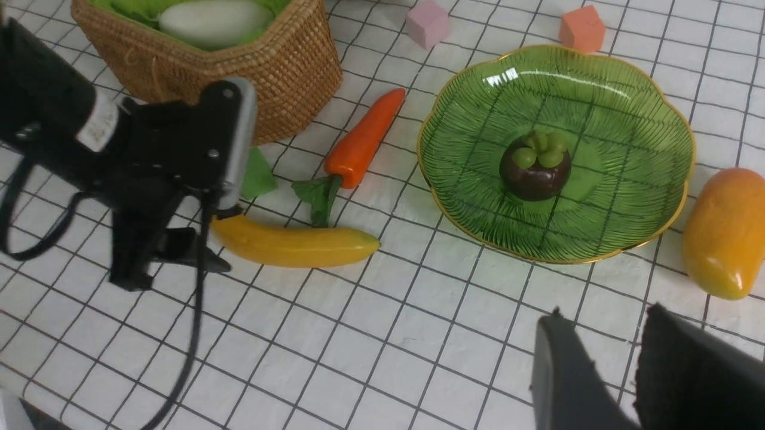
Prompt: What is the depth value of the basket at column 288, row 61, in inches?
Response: Estimated at 20.8 in.

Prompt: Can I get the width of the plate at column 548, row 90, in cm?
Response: About 24.6 cm, judging by the image.

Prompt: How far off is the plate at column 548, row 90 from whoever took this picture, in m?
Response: Looks like 0.580 m.

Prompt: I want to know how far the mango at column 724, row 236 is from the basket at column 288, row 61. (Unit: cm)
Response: My estimate is 41.2 cm.

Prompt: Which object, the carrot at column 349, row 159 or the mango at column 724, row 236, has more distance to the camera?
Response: It would be the carrot.

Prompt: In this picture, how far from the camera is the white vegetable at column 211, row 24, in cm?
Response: The camera is 58.2 cm from the white vegetable at column 211, row 24.

